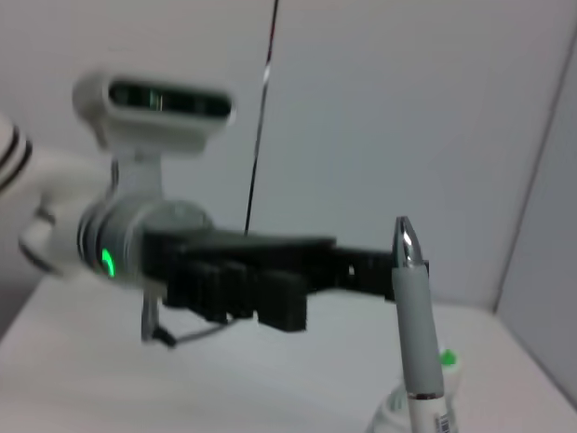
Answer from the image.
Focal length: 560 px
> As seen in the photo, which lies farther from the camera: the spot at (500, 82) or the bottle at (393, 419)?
The spot at (500, 82) is the farther one.
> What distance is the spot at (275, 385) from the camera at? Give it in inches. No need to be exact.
The spot at (275, 385) sits about 22 inches away.
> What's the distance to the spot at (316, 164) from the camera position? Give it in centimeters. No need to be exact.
It's roughly 72 centimeters from the lens.
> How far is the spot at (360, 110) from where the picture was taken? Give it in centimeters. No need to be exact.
Looks like 70 centimeters.
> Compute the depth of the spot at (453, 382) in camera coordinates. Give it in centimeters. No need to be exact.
The camera is 31 centimeters from the spot at (453, 382).
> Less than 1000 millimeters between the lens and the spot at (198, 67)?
Yes
